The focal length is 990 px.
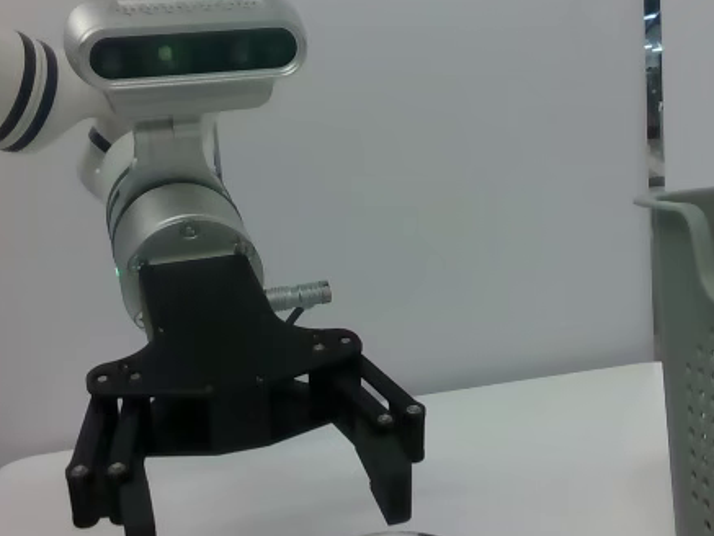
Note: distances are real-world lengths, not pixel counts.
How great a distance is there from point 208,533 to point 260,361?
0.285 m

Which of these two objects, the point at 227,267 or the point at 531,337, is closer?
the point at 227,267

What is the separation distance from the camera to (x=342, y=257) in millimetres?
877

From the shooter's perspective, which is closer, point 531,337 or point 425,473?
point 425,473

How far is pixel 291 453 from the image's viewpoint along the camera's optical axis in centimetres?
75.0

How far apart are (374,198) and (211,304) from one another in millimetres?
490

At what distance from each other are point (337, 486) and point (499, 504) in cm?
11.4

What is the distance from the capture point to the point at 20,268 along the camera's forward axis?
82.7 cm

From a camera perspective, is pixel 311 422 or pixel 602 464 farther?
pixel 602 464

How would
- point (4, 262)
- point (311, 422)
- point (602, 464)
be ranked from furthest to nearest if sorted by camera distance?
point (4, 262)
point (602, 464)
point (311, 422)

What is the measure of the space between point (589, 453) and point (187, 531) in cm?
28.0

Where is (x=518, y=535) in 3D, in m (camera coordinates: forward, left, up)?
(0.581, -0.094, -0.155)

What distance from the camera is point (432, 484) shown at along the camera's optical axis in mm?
665

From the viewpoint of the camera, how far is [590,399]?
2.678 feet

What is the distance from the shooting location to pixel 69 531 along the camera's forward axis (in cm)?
64.6

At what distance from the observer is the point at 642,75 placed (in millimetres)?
904

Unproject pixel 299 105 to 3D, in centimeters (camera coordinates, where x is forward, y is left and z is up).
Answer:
(85.1, 4.9, 14.1)

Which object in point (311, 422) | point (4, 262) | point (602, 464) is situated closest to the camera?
point (311, 422)

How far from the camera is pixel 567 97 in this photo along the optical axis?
89.2cm

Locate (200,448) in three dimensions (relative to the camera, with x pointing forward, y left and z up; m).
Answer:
(0.371, 0.058, -0.067)

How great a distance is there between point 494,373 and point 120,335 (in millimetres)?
338

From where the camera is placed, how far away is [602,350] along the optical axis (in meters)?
0.936

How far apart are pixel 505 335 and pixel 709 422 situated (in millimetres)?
473
